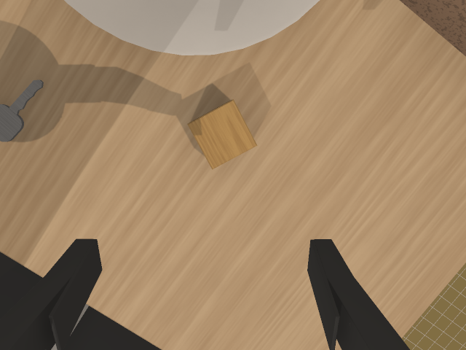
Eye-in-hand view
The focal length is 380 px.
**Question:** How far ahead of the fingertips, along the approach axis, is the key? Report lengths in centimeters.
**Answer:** In the gripper's forward direction, the gap from the tips to the key measures 14.6 cm.

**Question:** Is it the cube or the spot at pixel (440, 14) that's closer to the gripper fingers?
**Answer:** The hand is nearer to either the cube or the spot at pixel (440, 14), and that one is the cube.

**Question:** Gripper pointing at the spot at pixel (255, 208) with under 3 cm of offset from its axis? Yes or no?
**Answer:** No.

